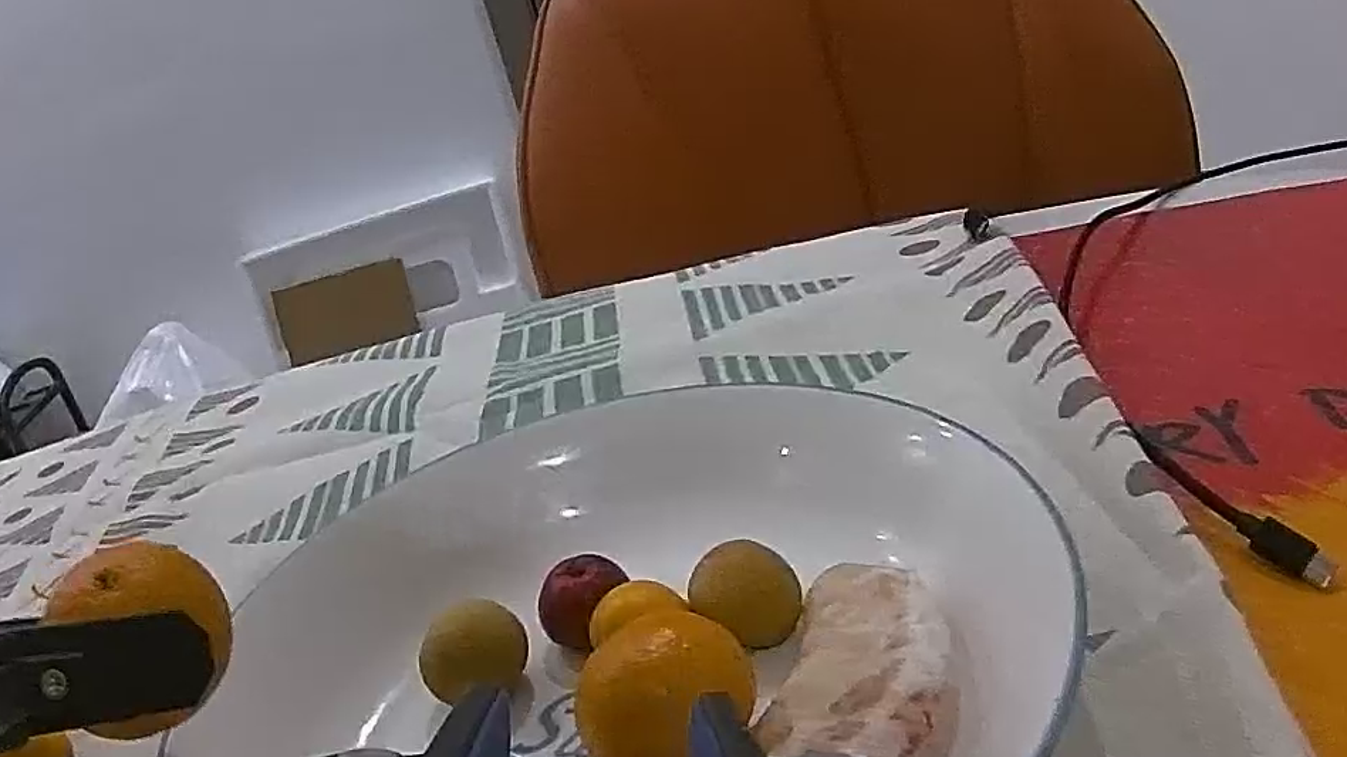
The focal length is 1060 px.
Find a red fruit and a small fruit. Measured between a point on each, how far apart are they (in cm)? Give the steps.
Red fruit: pixel (576, 581), depth ~ 26.6 cm
Small fruit: pixel (742, 581), depth ~ 24.6 cm
Offset in the image plane ~ 3.9 cm
Depth offset = 26.6 - 24.6 = 2.0 cm
Distance = sqrt(offset in the image plane**2 + depth offset**2) = sqrt(3.9**2 + 2.0**2) = 4.4 cm
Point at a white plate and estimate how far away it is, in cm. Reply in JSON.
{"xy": [654, 477], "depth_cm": 29.9}
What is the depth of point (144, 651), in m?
0.161
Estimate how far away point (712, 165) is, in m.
0.701
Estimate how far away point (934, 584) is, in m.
0.230
